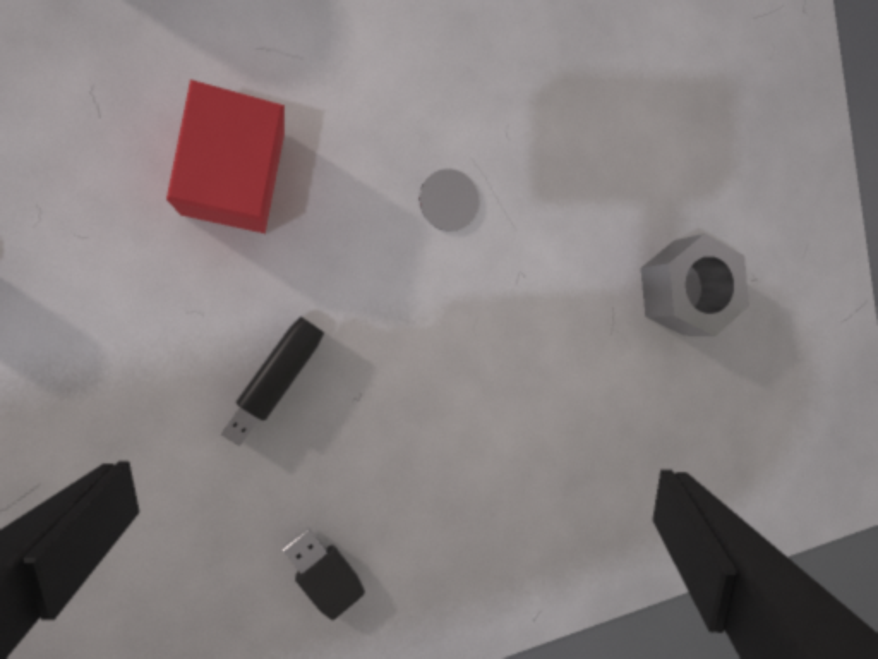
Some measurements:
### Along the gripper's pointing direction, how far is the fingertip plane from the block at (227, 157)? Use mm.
98 millimetres.

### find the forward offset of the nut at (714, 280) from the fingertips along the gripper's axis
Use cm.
15.8 centimetres.

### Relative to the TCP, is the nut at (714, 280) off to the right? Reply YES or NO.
YES.

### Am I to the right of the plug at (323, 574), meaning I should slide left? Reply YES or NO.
YES.

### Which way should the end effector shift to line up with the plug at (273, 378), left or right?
Left.

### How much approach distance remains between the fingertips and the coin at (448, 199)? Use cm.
14.3 centimetres.

